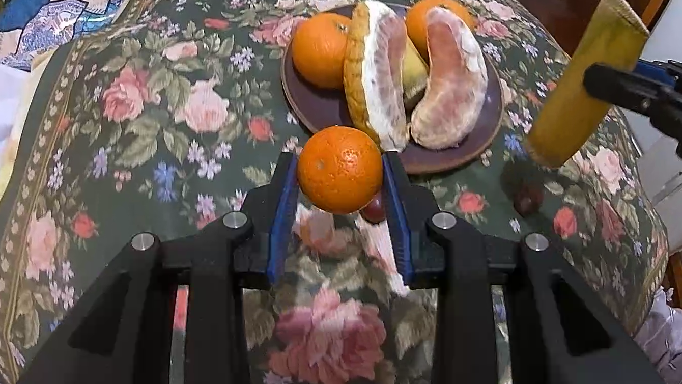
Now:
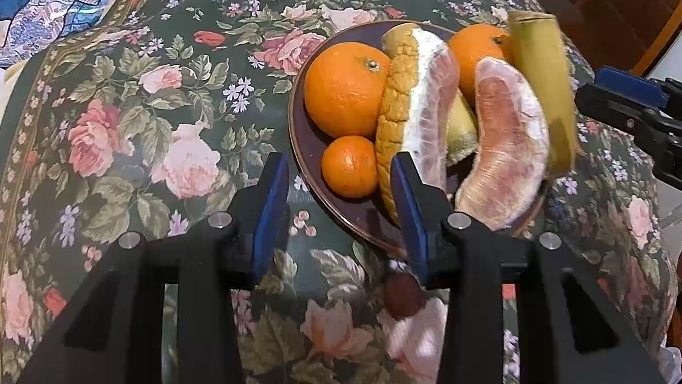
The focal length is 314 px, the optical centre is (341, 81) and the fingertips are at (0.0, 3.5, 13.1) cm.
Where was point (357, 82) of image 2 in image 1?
[328, 39]
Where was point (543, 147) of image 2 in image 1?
[481, 78]
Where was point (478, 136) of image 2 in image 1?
[428, 74]
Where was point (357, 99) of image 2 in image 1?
[328, 50]
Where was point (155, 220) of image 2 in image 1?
[177, 146]
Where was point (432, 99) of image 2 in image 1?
[382, 45]
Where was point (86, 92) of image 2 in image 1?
[117, 64]
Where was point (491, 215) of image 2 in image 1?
[439, 133]
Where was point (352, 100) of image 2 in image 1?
[325, 51]
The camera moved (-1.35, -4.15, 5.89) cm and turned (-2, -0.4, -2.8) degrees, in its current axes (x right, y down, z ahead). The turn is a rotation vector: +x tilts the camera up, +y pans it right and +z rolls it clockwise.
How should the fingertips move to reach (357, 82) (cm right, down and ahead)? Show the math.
Same point in image 1: (328, 39)
Lens distortion: small
Corrected for the turn = (328, 39) rotated by (2, 0.4, 2.8) degrees = (332, 27)
Disparity in y = 27 - 82 = -55 px
Pixels from centre = 27 - 81 = -54 px
Depth = (focal length * move down - pixels from centre * move ahead) / disparity = (314 * (-4.15) - (-54) * 5.89) / (-55) = (-1303.1 - (-318.06)) / (-55) = -985.04 / (-55) = 17.9 cm
Right of the camera = (x - centre x) * depth / focal length = (357 - 341) * 17.9 / 314 = 0.9 cm
Down from the camera = (y - centre y) * depth / focal length = (82 - 81) * 17.9 / 314 = 0.1 cm
Offset = (right, down, depth) - fingertips = (0.9, 0.1, 17.9) - (0.0, 3.5, 13.1) = (0.9, -3.4, 4.8) cm
If I closed now, would that point be between the fingertips? no
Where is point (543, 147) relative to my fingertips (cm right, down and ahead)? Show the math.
Same point in image 1: (481, 78)
Lens distortion: too large to triangulate
Depth by eye: about 15.0 cm
Right of the camera: about 11.5 cm
Down from the camera: about 3.8 cm
Offset = (right, down, depth) - fingertips = (11.5, 3.8, 15.0) - (0.0, 3.5, 13.1) = (11.5, 0.3, 1.9) cm
If I closed now, would that point be between the fingertips? no
